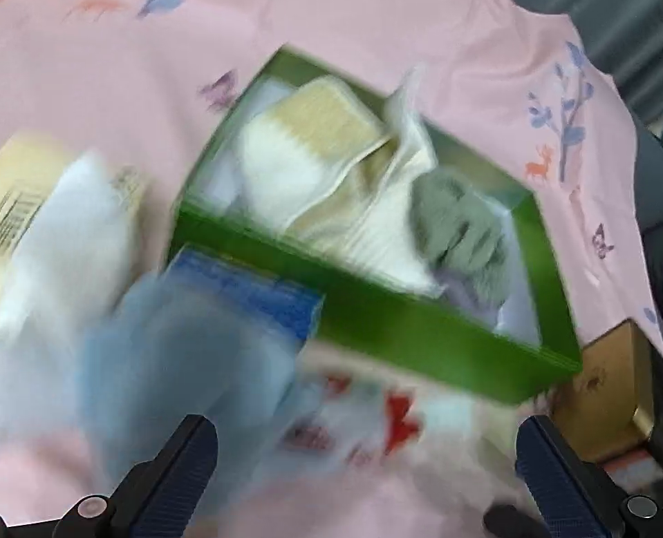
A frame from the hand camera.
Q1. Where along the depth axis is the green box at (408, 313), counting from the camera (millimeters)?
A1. 212 millimeters.

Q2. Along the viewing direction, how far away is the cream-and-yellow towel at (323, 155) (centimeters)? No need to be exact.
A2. 28 centimeters.

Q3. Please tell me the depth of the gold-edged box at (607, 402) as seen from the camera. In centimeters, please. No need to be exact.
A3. 26 centimeters.

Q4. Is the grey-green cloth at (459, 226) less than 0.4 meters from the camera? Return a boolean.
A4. True

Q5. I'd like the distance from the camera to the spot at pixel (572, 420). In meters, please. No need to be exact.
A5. 0.28 meters.

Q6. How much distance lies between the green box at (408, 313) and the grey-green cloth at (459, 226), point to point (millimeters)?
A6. 77 millimeters.

